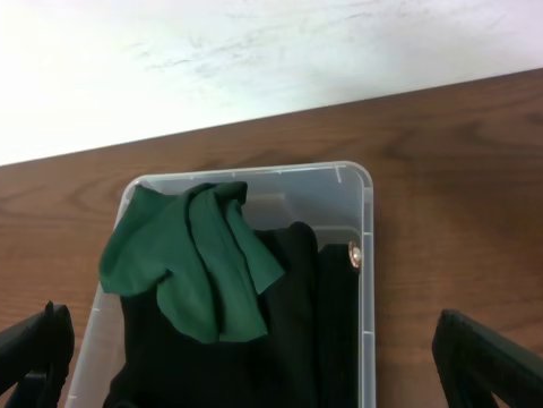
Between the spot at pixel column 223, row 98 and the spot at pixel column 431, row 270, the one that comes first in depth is the spot at pixel column 431, row 270.
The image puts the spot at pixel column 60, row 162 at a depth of 0.68 m.
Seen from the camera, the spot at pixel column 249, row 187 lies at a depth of 0.41 m.
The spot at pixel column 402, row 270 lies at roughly 0.43 m from the camera.
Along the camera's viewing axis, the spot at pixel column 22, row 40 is 0.45 m out.
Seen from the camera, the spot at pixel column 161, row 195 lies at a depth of 0.41 m.
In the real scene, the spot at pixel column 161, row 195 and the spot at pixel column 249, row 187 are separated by 0.10 m, point to point.
